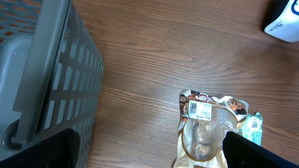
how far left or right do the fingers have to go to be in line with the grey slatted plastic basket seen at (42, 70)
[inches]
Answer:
Roughly 2.8 inches left for the grey slatted plastic basket seen at (42, 70).
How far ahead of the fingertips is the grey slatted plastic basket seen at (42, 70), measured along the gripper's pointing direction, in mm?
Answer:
24 millimetres.
